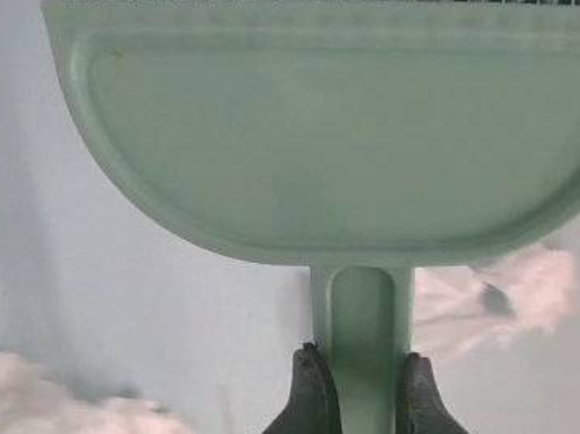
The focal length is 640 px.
<question>Could you check which is nearer to the camera, point 575,273 or point 177,111?
A. point 177,111
B. point 575,273</question>
<answer>A</answer>
<question>Could you estimate how far point 441,116 is from the camera?
A. 9.5 cm
B. 4.9 cm</question>
<answer>A</answer>
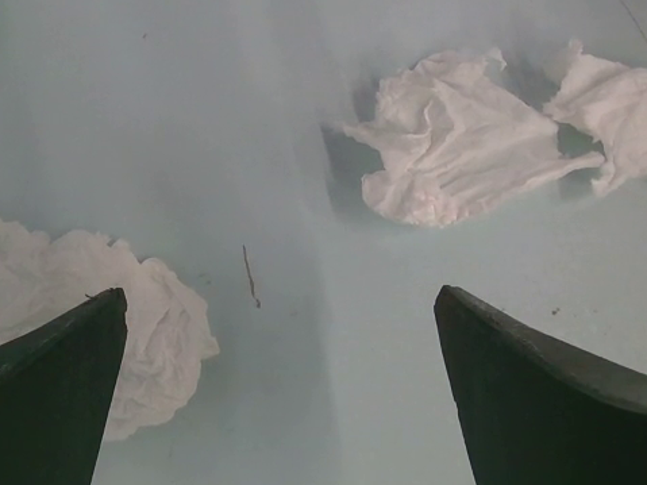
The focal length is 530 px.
<question>Could you check which is nearer to the camera, point 442,253 or point 622,423?
A. point 622,423
B. point 442,253</question>
<answer>A</answer>
<question>Could you estimate how far point 169,143 is from the camera?
A. 13.3 cm
B. 8.2 cm
C. 5.1 cm
D. 21.4 cm</question>
<answer>D</answer>
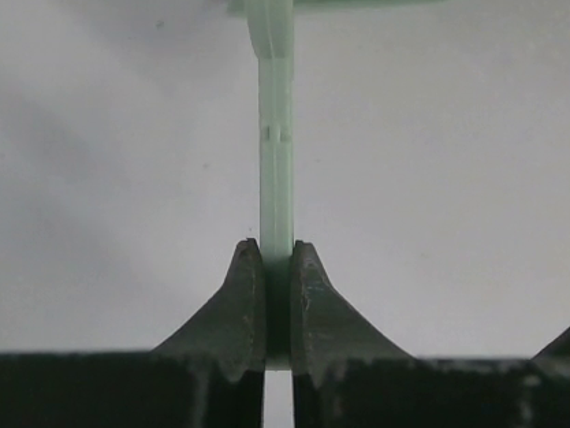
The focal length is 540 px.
<question>Could you estimate how far point 524,148 is from the camera?
A. 26.7 cm
B. 16.8 cm</question>
<answer>A</answer>
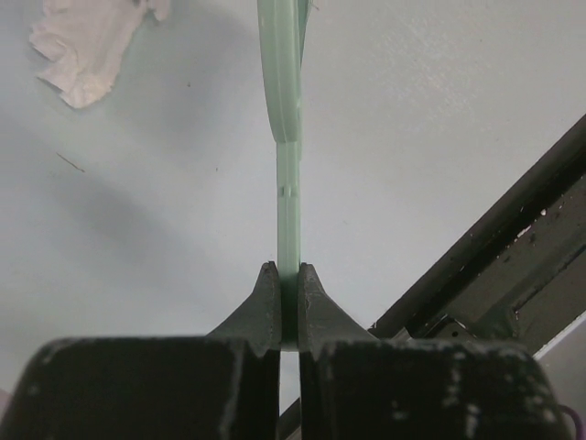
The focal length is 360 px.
<question>Could you estimate how far point 98,65 is from the camera?
A. 48.5 cm
B. 26.8 cm</question>
<answer>B</answer>
